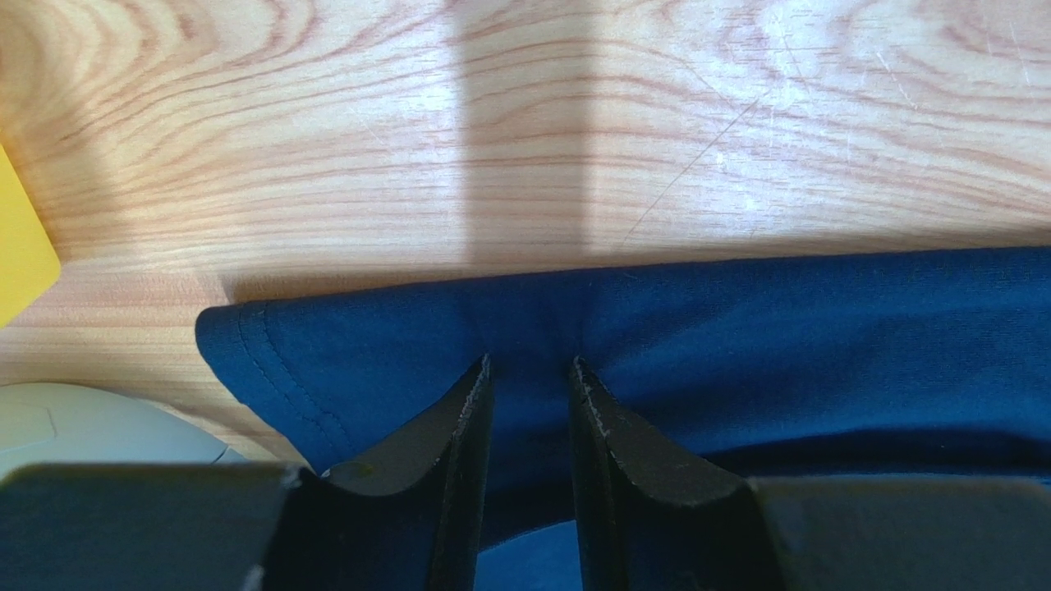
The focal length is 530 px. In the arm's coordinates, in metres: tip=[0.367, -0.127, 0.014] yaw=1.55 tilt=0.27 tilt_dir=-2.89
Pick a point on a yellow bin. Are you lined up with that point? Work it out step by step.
Yellow bin: pixel (27, 253)
Where the gripper would land: (530, 368)
Error right in the picture ≈ -0.124 m
Error up in the picture ≈ 0.035 m
Picture right, in the arm's axes = (cos(yaw), sin(yaw)) = (cos(1.55), sin(1.55)) = (0.021, 1.000)
Picture up, in the arm's axes = (-sin(yaw), cos(yaw)) = (-1.000, 0.021)
Move = error right × picture right + error up × picture up = -0.124 × (0.021, 1.000) + 0.035 × (-1.000, 0.021) = (-0.038, -0.123) m
Target = tip + move = (0.367, -0.127) + (-0.038, -0.123) = (0.329, -0.250) m
Distance to move = √((-0.038)² + (-0.123)²) = 0.129 m
Lined up (within 0.02 m)? 0.129 ≥ 0.02, so no
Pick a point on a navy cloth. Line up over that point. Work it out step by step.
Navy cloth: pixel (833, 364)
Where the gripper would land: (530, 368)
Error right in the picture ≈ 0.079 m
Error up in the picture ≈ 0.011 m
Picture right, in the arm's axes = (cos(yaw), sin(yaw)) = (cos(1.55), sin(1.55)) = (0.021, 1.000)
Picture up, in the arm's axes = (-sin(yaw), cos(yaw)) = (-1.000, 0.021)
Move = error right × picture right + error up × picture up = 0.079 × (0.021, 1.000) + 0.011 × (-1.000, 0.021) = (-0.009, 0.079) m
Target = tip + move = (0.367, -0.127) + (-0.009, 0.079) = (0.358, -0.048) m
Distance to move = √((-0.009)² + 0.079²) = 0.080 m
Lined up to begin with (within 0.02 m)? 0.080 ≥ 0.02, so no
